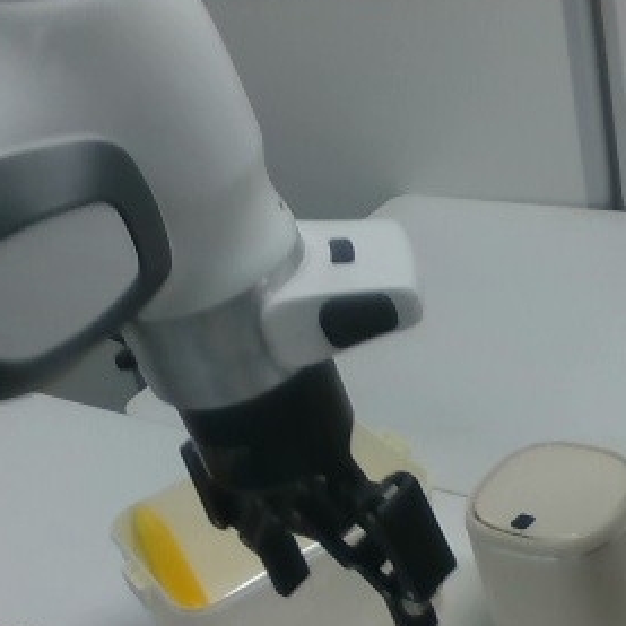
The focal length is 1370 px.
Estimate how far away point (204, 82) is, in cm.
51.4
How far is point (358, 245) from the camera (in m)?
0.591
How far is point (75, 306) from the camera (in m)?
0.498
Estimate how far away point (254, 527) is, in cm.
68.8
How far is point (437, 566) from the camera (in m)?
0.639
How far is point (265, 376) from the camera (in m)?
0.575
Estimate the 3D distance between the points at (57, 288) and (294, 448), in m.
0.150
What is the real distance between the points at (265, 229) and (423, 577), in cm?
18.1
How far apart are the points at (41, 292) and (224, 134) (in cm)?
9.6
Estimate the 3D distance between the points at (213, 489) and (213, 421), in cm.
11.0
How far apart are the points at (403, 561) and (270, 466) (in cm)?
7.5
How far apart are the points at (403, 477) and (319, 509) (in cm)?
4.8
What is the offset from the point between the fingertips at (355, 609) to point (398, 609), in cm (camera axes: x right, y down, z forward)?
2.1, -0.6, -5.4
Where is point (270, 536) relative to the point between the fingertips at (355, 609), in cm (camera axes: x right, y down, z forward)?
-4.5, -3.7, 0.5
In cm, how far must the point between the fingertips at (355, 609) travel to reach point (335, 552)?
7.6
